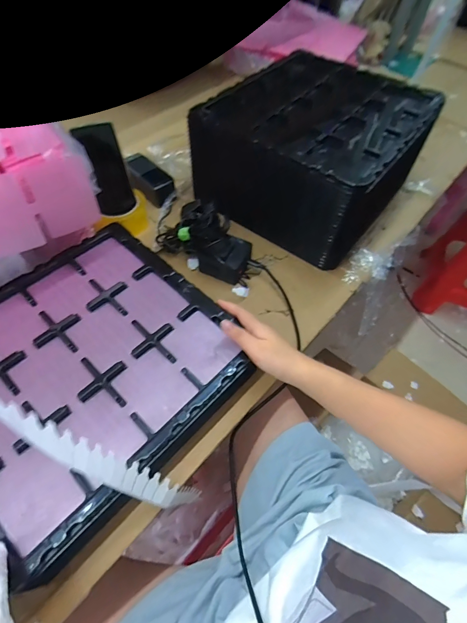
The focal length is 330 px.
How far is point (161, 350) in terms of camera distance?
0.453 meters

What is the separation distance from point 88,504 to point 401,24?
197.6 cm

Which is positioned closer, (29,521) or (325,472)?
(29,521)

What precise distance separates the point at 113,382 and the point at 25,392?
10.7 centimetres

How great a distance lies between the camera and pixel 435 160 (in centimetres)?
88.6

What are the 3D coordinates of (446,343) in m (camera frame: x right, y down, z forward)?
(0.914, 0.139, 1.435)

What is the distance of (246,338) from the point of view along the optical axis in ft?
1.395

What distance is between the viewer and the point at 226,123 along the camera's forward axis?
59.2cm

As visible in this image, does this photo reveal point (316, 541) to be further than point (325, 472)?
No

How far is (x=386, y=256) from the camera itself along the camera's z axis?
24.39 inches

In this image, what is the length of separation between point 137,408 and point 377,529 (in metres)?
0.289

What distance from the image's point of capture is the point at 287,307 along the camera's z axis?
56.8 cm

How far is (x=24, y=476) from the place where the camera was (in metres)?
0.363

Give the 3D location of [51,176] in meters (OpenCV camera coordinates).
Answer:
(-0.233, -0.173, 0.427)

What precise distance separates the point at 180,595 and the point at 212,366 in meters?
0.327

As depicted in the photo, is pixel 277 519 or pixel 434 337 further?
pixel 434 337

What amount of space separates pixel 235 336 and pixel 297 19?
1.432m

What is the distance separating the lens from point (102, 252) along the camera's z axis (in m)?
0.552

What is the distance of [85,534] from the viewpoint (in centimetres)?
35.2

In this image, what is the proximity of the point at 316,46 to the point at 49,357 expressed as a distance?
1.330 m

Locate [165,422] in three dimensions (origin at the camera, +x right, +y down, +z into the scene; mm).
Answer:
(-81, 133, 398)

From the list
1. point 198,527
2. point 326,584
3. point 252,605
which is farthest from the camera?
point 198,527

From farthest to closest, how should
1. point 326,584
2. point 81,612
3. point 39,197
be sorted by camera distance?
point 81,612 → point 39,197 → point 326,584
